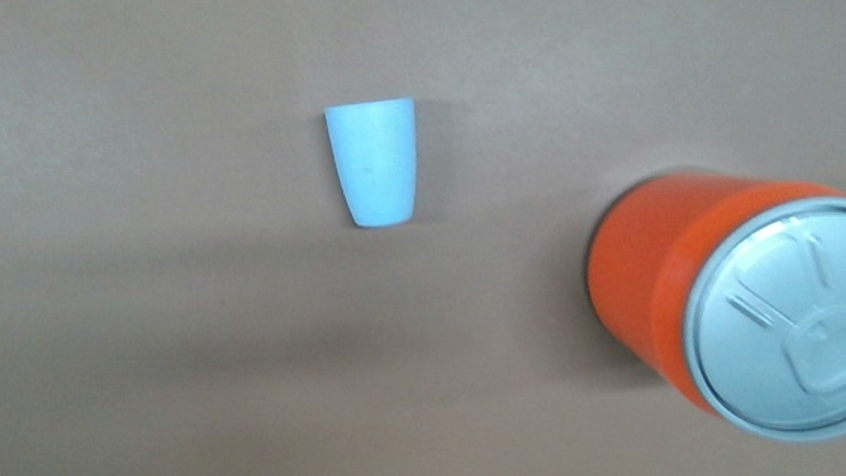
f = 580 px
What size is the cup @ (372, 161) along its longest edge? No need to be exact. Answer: Roughly 11 cm.
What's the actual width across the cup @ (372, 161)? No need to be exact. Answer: I'd estimate 7 cm.
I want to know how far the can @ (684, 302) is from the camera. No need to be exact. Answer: The camera is 38 cm from the can @ (684, 302).
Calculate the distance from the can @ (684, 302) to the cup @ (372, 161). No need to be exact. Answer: Approximately 26 cm.
